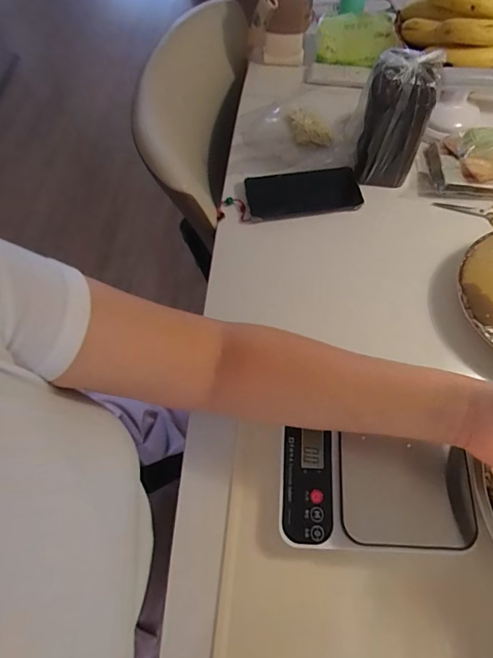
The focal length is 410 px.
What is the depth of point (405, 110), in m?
0.520
